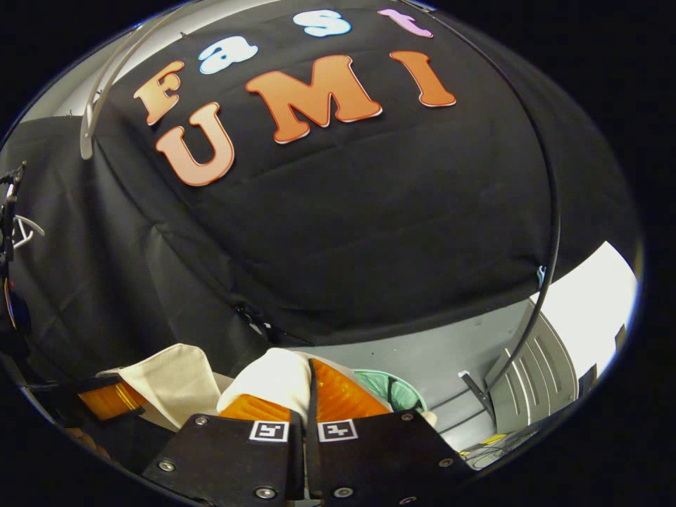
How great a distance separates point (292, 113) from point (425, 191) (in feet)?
1.719

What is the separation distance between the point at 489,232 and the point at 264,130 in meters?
0.948

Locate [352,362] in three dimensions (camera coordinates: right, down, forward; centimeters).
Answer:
(9.5, 62.9, 103.0)

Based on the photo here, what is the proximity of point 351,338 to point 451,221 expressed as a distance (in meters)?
0.799

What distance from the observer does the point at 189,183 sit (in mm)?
682

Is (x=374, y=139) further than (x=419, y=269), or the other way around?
(x=419, y=269)

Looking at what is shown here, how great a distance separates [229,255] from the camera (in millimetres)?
882

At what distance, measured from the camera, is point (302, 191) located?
28.32 inches

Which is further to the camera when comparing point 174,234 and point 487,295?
point 487,295

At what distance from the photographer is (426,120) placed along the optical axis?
23.42 inches

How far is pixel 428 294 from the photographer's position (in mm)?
935

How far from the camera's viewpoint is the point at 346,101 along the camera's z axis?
1.850ft

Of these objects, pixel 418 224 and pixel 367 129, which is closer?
pixel 367 129

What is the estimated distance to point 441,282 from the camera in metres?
0.904

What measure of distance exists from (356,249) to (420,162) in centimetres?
42.1

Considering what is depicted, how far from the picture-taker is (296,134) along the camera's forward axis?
619mm

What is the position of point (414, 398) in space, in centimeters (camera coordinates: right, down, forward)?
(19.0, 36.0, 38.6)

